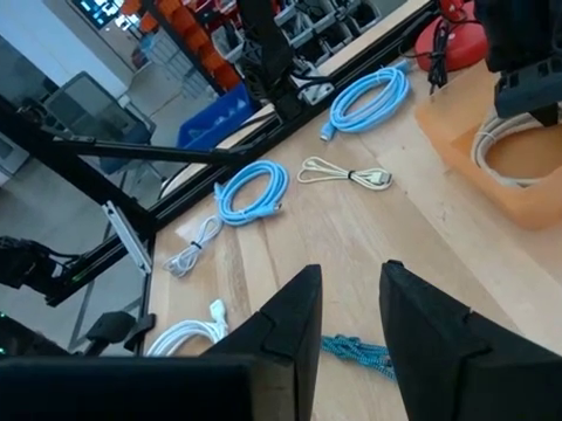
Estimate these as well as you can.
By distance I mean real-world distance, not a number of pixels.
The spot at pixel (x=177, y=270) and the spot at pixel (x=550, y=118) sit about 53 centimeters from each other.
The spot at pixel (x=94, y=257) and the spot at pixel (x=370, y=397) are 69 centimeters apart.
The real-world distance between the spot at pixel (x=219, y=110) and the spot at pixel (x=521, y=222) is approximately 242 centimeters.
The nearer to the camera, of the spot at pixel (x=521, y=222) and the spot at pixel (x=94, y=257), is the spot at pixel (x=521, y=222).
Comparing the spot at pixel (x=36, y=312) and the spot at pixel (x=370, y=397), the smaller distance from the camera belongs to the spot at pixel (x=370, y=397).
